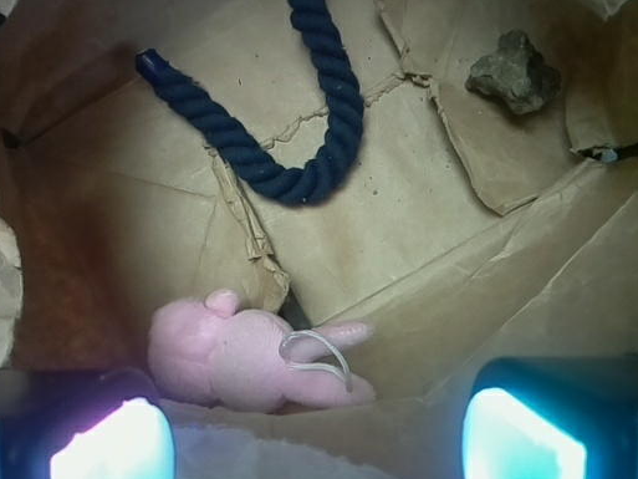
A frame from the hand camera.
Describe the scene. A pink plush toy with a pale cord loop, a thick dark blue rope and a rough grey-brown lump like a rock lie on crumpled, torn brown paper. Two gripper fingers with bright, bluish-white tips show at the bottom corners.
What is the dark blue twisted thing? It is a piece of thick rope, bent into a curve.
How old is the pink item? I can't tell its age from the photo.
Distance of the point at column 118, row 65 from the lens? In centimeters, please. No need to be exact. Just the number. 20
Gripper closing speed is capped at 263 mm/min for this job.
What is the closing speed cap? 263 mm/min
depth from camera for the pink toy near column 236, row 352
In centimeters, please. No need to be exact. Just the number. 14
